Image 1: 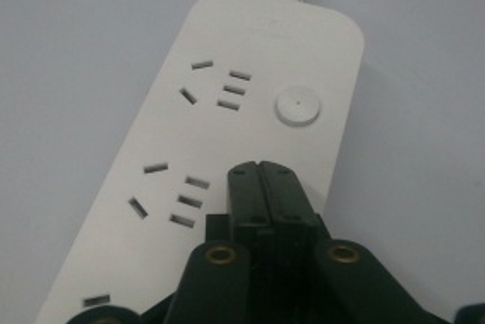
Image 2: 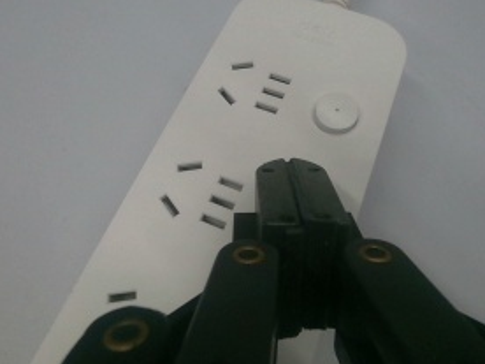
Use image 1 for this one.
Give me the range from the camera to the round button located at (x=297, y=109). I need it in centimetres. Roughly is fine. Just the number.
12
